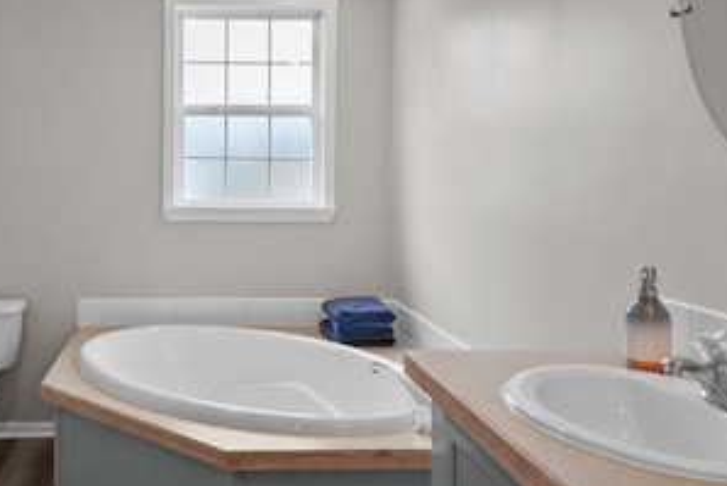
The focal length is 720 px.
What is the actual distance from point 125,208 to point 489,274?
1789mm

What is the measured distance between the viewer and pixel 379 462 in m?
2.28

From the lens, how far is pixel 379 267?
384 centimetres

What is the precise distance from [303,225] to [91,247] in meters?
1.08

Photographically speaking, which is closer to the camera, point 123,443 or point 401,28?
point 123,443

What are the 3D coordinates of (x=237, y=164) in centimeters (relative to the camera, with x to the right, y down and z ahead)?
(-66, -40, 371)

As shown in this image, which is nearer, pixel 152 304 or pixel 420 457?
pixel 420 457

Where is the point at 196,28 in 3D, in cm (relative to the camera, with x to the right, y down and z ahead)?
(-86, -110, 354)

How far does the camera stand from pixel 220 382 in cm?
339

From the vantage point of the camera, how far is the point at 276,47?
12.1 feet

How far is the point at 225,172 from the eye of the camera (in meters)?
3.70

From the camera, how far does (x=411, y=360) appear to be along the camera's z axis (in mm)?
1633

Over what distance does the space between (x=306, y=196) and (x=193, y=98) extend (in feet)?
2.55

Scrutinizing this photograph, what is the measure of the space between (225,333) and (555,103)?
189cm

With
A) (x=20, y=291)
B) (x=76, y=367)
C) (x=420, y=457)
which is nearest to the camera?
(x=420, y=457)

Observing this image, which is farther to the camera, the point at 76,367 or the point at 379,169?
the point at 379,169

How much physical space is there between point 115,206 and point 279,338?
3.38 ft

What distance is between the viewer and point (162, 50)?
3.43 meters

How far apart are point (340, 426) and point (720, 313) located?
1119 millimetres

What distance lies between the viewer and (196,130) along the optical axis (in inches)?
143

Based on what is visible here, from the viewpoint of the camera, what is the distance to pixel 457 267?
2.99 metres

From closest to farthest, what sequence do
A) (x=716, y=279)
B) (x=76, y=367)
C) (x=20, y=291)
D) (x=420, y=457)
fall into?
(x=716, y=279) → (x=420, y=457) → (x=76, y=367) → (x=20, y=291)

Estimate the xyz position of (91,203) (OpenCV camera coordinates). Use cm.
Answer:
(-136, -18, 343)
